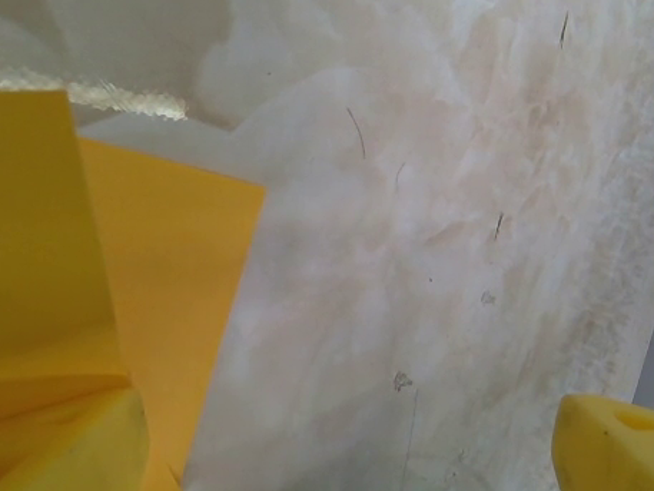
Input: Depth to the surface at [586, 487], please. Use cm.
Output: About 8.4 centimetres
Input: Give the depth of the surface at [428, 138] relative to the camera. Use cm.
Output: About 14.6 centimetres
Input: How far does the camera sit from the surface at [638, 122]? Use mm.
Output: About 302 millimetres
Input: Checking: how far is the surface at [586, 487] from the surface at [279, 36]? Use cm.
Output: About 8.9 centimetres
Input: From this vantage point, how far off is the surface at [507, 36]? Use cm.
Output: About 16.2 centimetres
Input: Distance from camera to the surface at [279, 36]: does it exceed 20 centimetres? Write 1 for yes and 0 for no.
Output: 0
